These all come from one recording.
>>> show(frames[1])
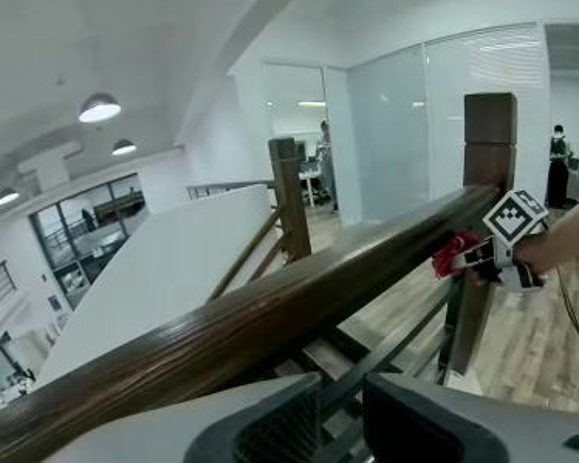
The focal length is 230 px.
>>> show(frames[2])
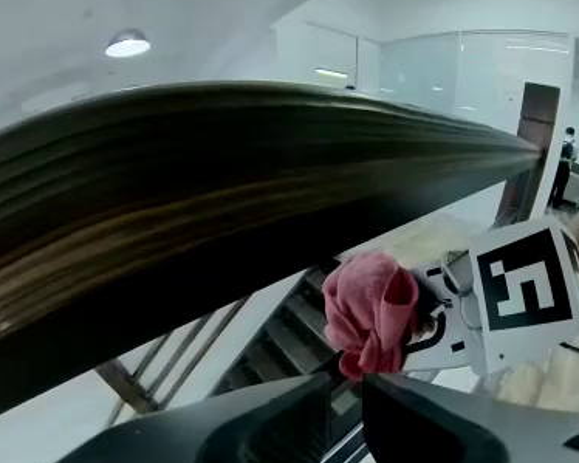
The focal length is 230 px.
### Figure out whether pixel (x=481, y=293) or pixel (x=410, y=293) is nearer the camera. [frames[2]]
pixel (x=481, y=293)

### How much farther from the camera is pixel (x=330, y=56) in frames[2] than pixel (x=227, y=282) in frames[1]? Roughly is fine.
108 centimeters

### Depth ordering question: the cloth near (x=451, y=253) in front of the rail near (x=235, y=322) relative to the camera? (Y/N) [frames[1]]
N

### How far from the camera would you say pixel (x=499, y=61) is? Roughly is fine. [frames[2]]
~169 centimeters

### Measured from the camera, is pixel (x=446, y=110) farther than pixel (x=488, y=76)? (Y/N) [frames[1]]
Y

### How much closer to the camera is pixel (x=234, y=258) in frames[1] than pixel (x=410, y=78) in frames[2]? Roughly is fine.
94 centimeters

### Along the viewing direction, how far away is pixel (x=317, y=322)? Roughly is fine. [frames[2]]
~175 centimeters

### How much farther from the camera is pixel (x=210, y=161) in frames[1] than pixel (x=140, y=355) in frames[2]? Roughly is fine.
277 centimeters

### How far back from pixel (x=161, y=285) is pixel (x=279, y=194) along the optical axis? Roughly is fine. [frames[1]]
~27 centimeters

